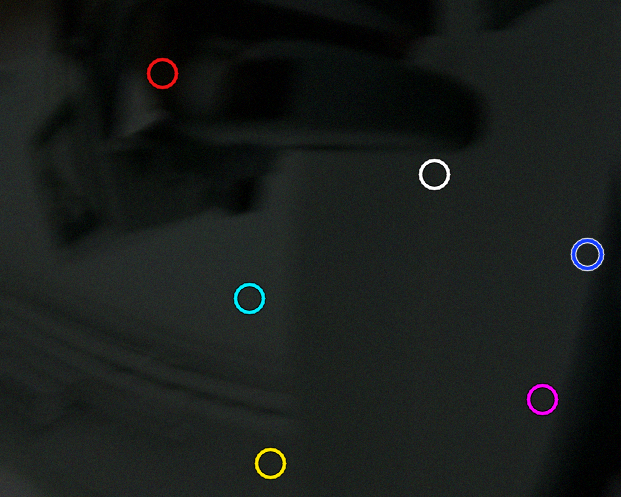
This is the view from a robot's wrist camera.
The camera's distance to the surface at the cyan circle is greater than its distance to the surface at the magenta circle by 193 cm.
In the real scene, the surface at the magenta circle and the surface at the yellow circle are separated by 204 cm, point to point.
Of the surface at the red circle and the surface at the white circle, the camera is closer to the surface at the red circle.
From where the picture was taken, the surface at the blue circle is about 19 cm away.
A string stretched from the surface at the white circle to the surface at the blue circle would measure 12 cm.
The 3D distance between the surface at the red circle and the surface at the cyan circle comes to 208 cm.
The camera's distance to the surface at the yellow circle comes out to 194 cm.
